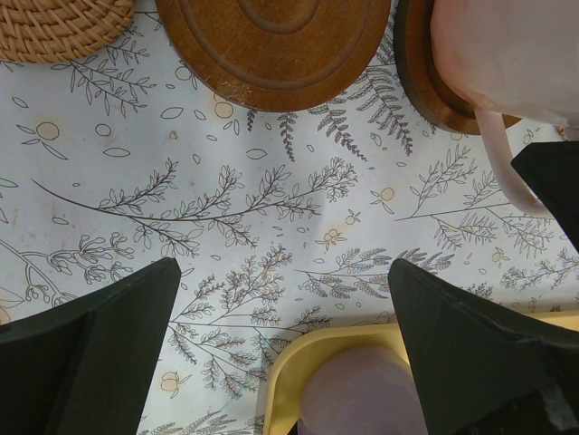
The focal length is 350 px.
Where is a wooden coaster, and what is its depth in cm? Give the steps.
Pixel: (270, 54)
Edges: (181, 55), (373, 55)
Apparent span = 373 - 181 = 192 px
Real span: about 9.0 cm
Distance from the camera = focal length * real span / apparent span = 350 * 9.0 / 192 = 16.4 cm
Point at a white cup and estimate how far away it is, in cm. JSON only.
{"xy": [505, 53], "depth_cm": 13.7}
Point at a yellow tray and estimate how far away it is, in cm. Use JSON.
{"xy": [312, 349], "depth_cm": 22.0}
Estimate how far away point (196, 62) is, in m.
0.152
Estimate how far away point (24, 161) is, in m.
0.155
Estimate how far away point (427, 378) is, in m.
0.112
